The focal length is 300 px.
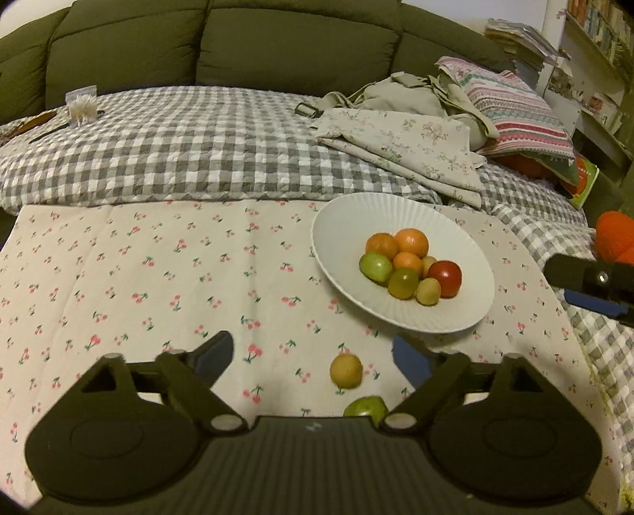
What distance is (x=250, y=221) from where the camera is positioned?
34.5 centimetres

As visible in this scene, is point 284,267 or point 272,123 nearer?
point 284,267

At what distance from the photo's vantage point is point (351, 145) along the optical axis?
1.383 ft

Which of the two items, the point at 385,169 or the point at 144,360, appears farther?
the point at 385,169

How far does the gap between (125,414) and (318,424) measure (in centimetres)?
4.7

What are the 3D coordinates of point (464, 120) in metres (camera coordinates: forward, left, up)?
(0.511, -0.322, 0.310)

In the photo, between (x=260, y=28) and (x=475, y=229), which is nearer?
(x=475, y=229)

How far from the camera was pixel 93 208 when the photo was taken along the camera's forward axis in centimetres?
32.7

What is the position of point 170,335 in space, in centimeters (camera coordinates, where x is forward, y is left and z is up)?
(22.9, 12.3, -6.0)

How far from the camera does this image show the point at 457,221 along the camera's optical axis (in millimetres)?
406

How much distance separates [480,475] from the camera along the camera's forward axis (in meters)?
0.04

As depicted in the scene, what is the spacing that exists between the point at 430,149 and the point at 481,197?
0.446 ft

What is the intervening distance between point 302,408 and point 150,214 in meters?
0.30

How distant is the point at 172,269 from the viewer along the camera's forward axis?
0.28 metres

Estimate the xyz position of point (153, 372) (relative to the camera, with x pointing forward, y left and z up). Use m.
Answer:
(0.081, 0.052, -0.034)

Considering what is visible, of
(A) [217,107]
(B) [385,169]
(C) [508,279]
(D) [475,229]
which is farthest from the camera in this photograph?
(A) [217,107]

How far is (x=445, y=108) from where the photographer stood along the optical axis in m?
0.59

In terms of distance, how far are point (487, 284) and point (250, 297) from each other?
251 millimetres

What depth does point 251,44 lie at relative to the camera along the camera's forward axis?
2.131ft

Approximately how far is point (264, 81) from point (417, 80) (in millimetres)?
419

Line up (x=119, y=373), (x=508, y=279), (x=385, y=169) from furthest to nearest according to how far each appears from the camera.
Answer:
1. (x=385, y=169)
2. (x=508, y=279)
3. (x=119, y=373)

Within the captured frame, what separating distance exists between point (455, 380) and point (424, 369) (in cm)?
2.6

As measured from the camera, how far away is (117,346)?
8.28 inches
